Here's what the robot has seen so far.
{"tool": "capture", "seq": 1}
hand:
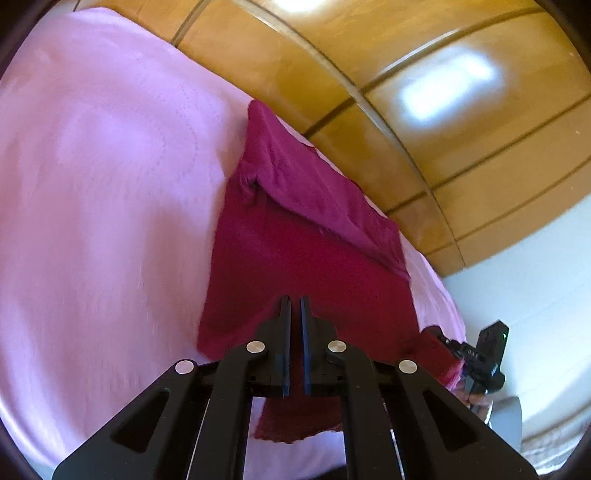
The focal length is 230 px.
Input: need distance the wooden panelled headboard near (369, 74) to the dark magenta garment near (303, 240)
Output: 41.8 cm
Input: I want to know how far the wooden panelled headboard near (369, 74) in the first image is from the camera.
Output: 37.9 cm
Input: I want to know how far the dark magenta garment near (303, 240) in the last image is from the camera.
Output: 26.1 cm
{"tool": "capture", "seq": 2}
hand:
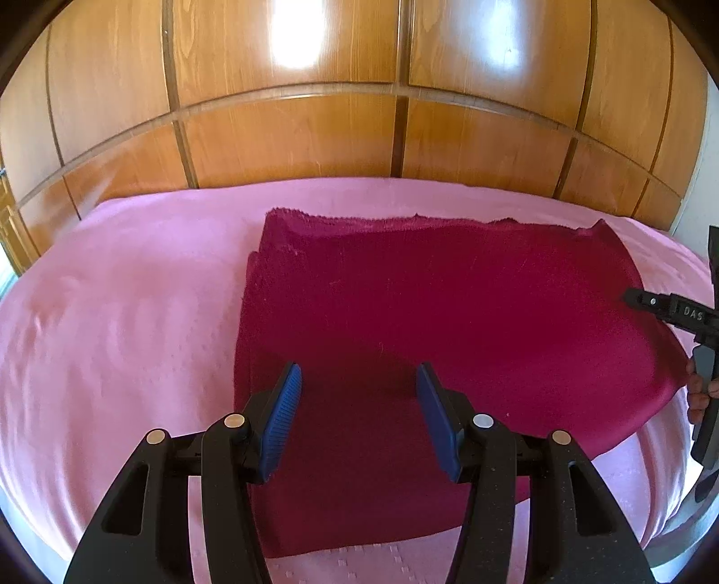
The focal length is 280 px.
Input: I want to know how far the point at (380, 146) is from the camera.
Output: 43.7 cm
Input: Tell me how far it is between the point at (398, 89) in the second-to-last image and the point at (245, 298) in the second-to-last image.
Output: 53.3 cm
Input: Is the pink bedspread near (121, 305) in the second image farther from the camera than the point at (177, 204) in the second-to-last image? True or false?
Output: true
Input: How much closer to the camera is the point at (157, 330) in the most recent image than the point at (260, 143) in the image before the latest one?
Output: 5.0 cm
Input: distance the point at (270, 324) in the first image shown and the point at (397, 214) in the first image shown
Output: 77.8 cm
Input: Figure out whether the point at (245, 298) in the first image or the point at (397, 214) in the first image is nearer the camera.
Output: the point at (245, 298) in the first image
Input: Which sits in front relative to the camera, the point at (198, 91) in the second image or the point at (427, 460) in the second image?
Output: the point at (427, 460) in the second image
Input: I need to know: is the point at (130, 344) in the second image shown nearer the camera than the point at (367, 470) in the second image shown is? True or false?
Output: false
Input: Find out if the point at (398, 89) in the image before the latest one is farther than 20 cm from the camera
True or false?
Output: true
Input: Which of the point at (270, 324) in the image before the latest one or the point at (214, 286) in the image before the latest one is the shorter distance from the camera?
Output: the point at (270, 324) in the image before the latest one
